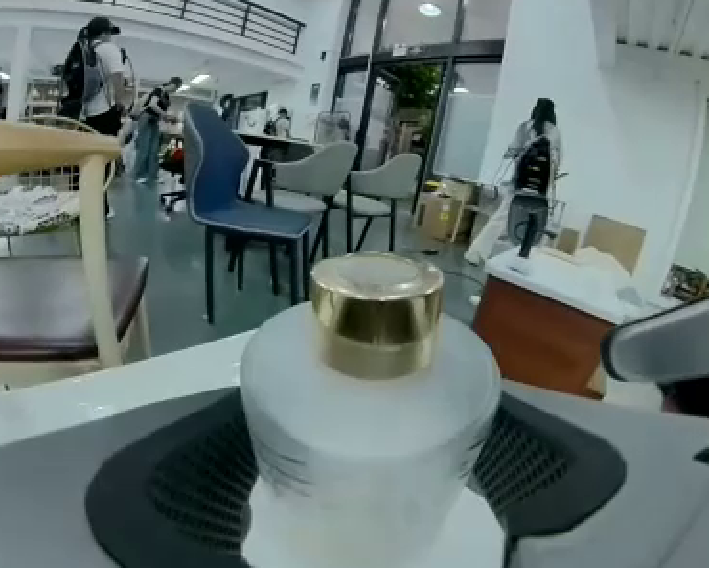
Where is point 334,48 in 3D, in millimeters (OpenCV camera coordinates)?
(-433, -4507, 4527)

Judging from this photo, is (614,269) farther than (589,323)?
Yes

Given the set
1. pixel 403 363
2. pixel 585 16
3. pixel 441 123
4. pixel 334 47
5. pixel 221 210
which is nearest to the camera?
pixel 403 363

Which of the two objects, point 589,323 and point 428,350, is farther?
point 589,323

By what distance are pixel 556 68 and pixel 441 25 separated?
211.4 cm

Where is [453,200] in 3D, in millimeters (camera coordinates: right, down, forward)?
(1120, -934, 3078)

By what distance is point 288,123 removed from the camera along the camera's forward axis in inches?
201.51

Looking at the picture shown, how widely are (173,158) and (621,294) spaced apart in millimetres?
4632

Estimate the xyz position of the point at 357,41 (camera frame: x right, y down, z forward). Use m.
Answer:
(0.016, -4.627, 4.430)

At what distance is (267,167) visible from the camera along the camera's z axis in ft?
4.02

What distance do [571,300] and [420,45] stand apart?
484.7 cm

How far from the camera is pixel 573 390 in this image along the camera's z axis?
73.5 centimetres

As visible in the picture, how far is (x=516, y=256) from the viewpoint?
971 millimetres

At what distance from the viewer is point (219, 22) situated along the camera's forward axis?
3.80 meters

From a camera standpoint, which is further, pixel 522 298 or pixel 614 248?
pixel 614 248

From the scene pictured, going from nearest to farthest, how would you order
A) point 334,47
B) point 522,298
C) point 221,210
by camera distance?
point 522,298
point 221,210
point 334,47

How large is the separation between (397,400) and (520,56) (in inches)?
166.78

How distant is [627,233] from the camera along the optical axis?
236.3 cm

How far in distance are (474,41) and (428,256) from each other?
11.048 ft

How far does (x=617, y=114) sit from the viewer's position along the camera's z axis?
2.11 m

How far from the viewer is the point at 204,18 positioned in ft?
11.78

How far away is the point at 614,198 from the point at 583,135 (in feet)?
2.59

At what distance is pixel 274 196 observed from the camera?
145.3 cm
